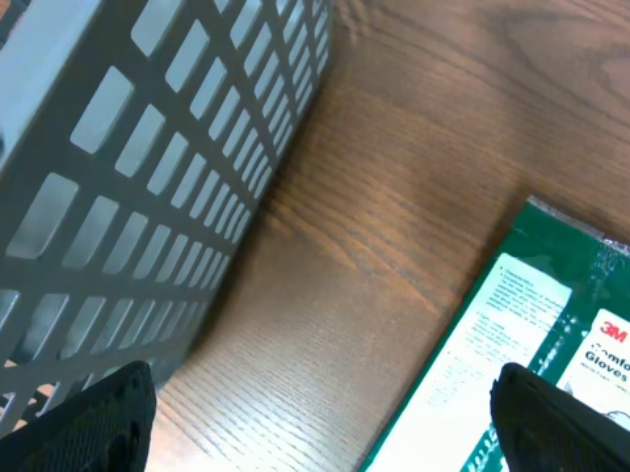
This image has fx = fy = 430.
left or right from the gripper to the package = right
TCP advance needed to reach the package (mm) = 159
